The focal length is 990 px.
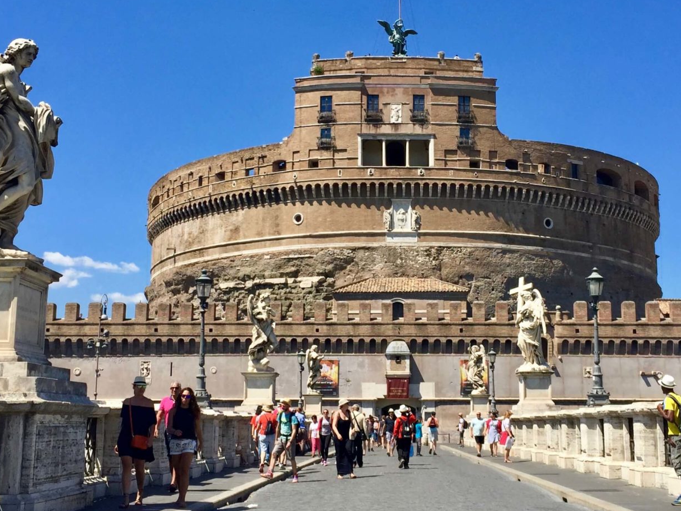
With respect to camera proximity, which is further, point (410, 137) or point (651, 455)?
point (410, 137)

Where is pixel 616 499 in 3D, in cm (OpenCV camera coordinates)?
(304, 267, 1073)

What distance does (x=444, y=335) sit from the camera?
175 feet

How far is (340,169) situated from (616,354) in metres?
21.5

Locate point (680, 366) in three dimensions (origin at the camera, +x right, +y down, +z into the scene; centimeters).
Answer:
(1812, 592, 5194)

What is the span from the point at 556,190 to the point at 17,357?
195 ft

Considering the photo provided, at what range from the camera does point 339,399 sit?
2034 inches

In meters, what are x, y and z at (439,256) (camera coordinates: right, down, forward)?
(6.29, 0.05, 62.43)

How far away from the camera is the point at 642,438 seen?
12.6 m

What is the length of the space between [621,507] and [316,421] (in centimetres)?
1838

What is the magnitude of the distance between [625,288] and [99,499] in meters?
60.6

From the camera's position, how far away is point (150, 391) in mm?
52794

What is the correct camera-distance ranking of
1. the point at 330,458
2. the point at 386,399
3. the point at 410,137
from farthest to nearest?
the point at 410,137 → the point at 386,399 → the point at 330,458

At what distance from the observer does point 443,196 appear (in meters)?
63.2

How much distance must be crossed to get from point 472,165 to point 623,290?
13.7m

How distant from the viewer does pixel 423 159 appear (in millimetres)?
65187

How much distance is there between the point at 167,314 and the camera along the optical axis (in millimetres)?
54884

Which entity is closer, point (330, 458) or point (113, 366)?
point (330, 458)

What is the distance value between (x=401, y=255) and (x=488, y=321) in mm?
10487

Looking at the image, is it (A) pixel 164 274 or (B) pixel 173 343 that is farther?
(A) pixel 164 274

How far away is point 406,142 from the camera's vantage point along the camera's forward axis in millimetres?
65661

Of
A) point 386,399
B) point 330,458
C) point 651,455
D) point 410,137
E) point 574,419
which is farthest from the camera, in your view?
point 410,137

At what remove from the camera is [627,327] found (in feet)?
172
